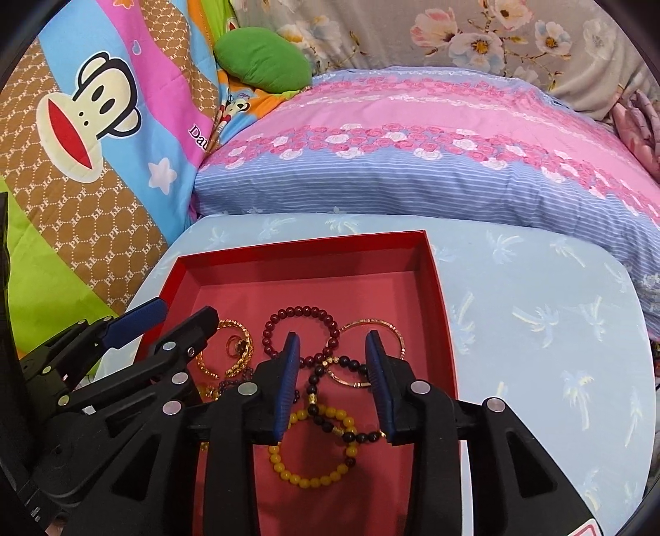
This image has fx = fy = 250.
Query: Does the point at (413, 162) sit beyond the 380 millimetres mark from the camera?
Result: no
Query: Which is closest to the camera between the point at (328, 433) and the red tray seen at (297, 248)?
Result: The point at (328, 433), it seems.
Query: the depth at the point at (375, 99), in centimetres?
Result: The point at (375, 99) sits about 47.7 centimetres away.
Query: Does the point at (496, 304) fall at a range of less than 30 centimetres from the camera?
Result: yes
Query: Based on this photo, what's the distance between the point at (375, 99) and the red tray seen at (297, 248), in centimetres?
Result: Roughly 48.3 centimetres in a straight line.
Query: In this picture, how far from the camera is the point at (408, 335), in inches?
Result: 7.4 inches from the camera.
